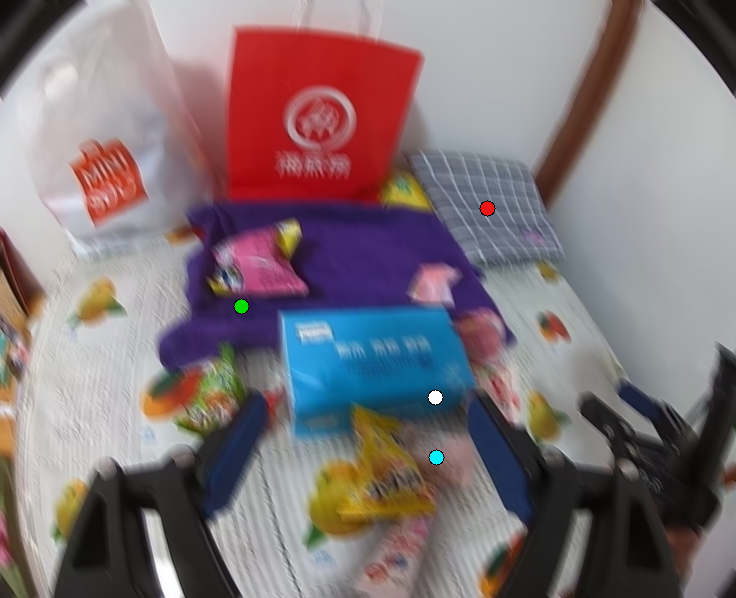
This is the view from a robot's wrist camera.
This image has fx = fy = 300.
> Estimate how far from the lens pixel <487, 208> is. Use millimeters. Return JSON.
{"estimate_mm": 500}
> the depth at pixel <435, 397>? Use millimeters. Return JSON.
{"estimate_mm": 225}
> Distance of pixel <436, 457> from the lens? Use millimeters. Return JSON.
{"estimate_mm": 206}
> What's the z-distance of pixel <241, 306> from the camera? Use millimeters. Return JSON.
{"estimate_mm": 283}
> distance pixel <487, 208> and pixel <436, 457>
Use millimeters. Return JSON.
{"estimate_mm": 447}
